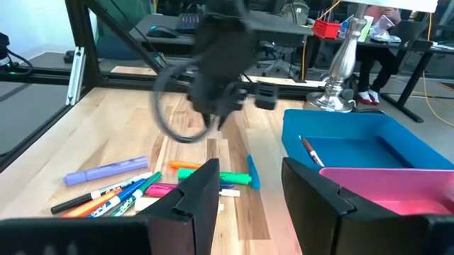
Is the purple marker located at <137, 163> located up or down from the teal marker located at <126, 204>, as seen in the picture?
up
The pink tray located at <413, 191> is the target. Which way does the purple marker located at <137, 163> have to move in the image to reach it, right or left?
right
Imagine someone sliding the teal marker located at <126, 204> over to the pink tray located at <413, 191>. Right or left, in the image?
right
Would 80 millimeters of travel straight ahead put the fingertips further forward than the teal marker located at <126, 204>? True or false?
false
